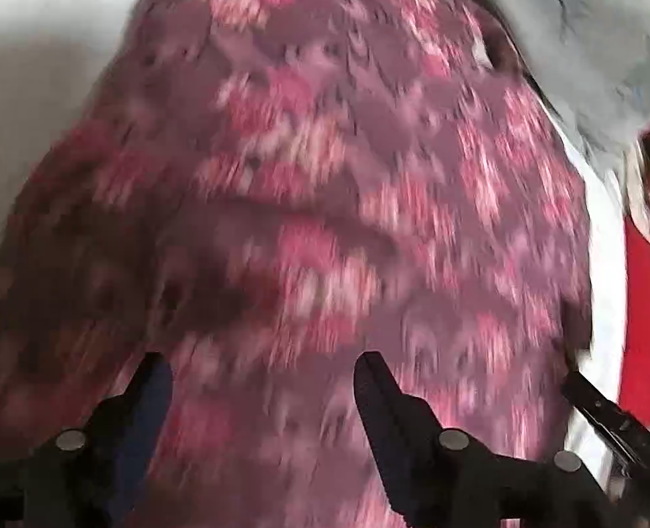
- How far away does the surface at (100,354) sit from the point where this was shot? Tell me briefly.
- Roughly 11.5cm.
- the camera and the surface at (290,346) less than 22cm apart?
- yes
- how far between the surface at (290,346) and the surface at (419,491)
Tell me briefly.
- roughly 9.3cm
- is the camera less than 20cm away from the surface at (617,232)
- no
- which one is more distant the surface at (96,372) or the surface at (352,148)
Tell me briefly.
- The surface at (352,148).
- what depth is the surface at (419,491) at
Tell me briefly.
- That's 7.3cm.
